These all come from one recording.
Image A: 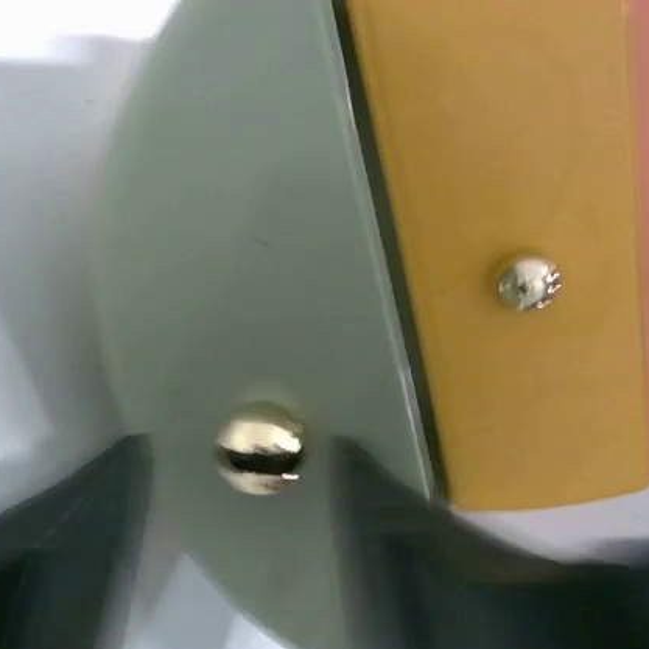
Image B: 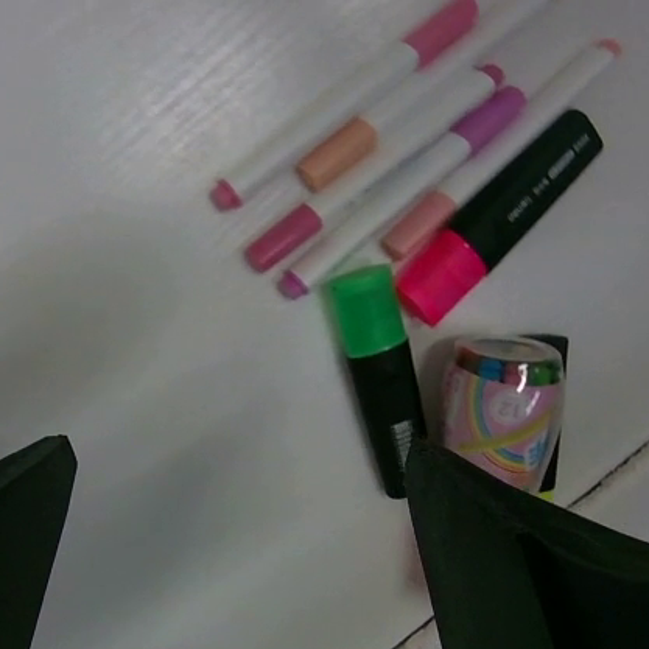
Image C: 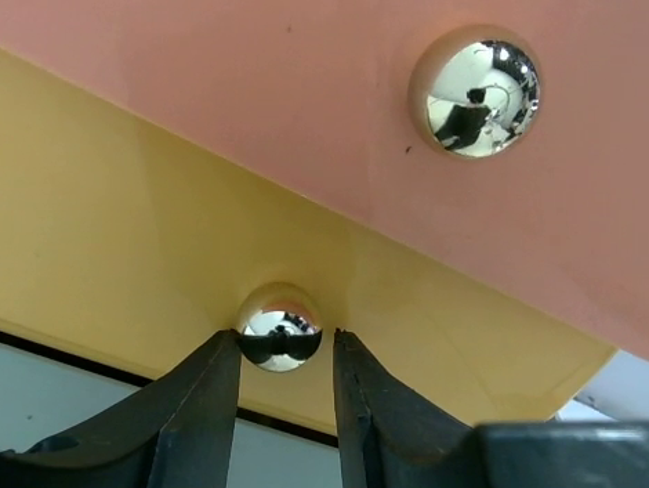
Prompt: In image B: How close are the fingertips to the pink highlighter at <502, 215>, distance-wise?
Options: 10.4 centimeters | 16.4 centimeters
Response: 16.4 centimeters

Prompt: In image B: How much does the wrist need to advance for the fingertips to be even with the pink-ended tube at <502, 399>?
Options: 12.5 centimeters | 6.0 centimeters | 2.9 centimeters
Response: 6.0 centimeters

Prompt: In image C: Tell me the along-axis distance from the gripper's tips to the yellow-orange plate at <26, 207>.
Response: 1.2 centimeters

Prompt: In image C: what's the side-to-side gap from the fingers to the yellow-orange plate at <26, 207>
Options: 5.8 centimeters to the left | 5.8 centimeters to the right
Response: 5.8 centimeters to the left

